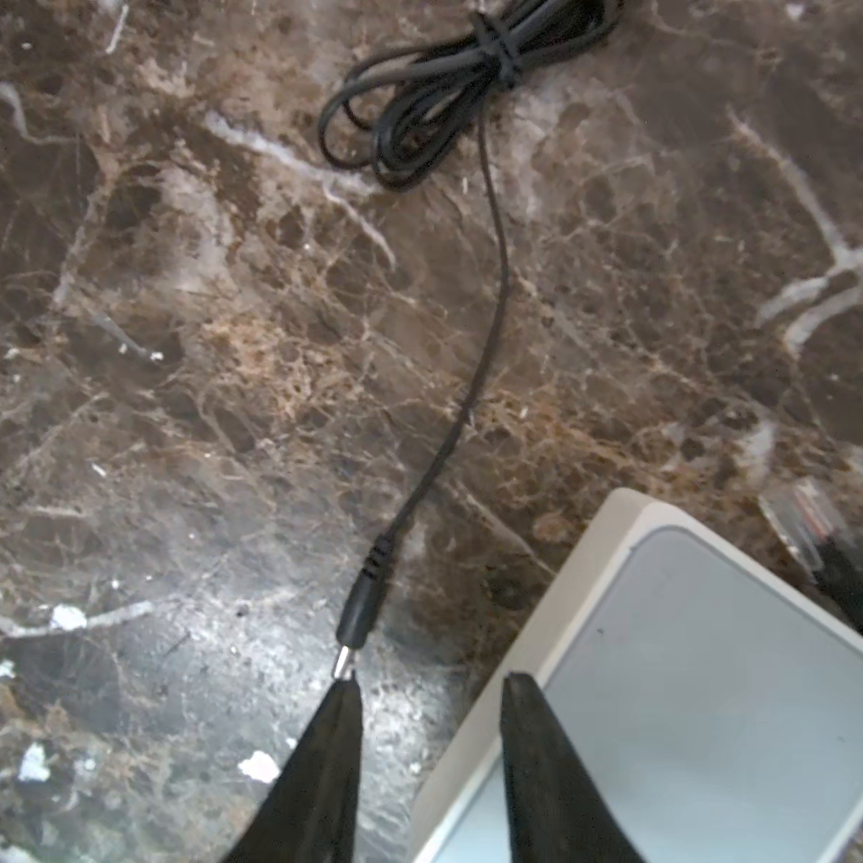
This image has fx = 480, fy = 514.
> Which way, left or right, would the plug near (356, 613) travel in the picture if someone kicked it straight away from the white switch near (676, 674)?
left
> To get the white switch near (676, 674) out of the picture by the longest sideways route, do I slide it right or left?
left
